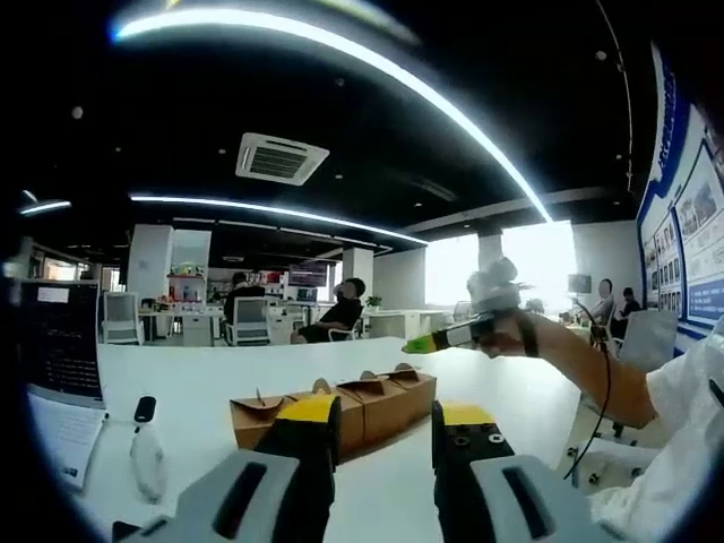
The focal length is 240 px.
How far is the surface at (246, 333) from me, looking through this camera (m)? Tell me briefly.
The depth is 2.37 metres.
Estimate depth: the surface at (234, 204). (Unit: m) Tell me briefly.
3.15 metres, roughly.
For this photo, is the surface at (466, 155) or the surface at (341, 256) closer to the camera? Tell me briefly.
It's the surface at (466, 155).
please estimate depth for the surface at (454, 296)
(Unit: m) Tell me briefly.
Maybe 5.09 metres.
Depth comparison between the surface at (455, 189) and the surface at (304, 239): which is farther? Tell me briefly.
Looks like the surface at (304, 239).
Distance of the surface at (466, 155) relative to the surface at (304, 239) (m)? Tell me briefly.
Estimated: 4.25 metres.
Report the point-to-point distance between the surface at (455, 189) and the surface at (234, 204). (Unit: m) Tell me briefly.
Looks like 3.57 metres.
